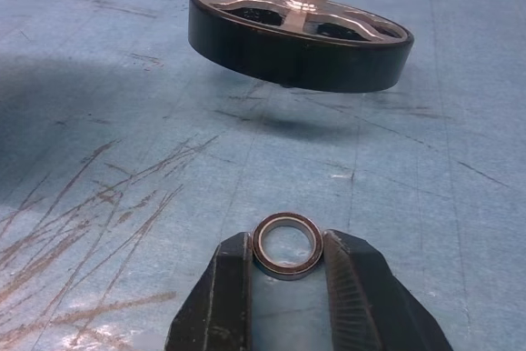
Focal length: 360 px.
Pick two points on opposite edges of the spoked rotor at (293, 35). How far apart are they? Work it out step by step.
Real size ≈ 8.3 cm
Endpoints: (188, 23), (410, 50)
Apparent size = √((410 − 188)² + (50 − 23)²) = 224 px
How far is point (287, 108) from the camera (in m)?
0.147
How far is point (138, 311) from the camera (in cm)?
9.6
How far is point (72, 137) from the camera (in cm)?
13.7
